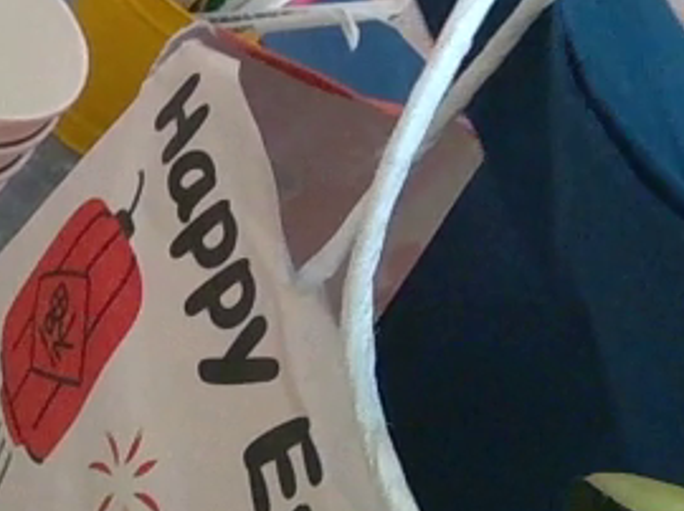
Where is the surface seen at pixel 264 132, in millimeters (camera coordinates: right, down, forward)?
(-14, -23, 185)

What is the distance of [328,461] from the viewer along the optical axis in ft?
0.531

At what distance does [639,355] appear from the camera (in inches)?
5.53

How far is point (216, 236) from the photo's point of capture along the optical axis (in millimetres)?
190

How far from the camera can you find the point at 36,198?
1.652 feet

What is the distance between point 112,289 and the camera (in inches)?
8.23

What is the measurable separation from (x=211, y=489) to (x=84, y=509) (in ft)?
0.133

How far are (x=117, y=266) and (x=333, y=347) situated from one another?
0.064 m

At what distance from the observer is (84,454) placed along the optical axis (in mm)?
208

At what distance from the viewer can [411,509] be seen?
0.388 feet

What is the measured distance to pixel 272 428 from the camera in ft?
0.564

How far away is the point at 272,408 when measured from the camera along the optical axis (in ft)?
0.567

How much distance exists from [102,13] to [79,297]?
32.1 centimetres

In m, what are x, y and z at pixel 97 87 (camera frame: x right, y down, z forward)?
(-0.130, -0.090, 0.516)

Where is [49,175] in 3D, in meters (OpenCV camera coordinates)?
(-0.157, -0.042, 0.521)
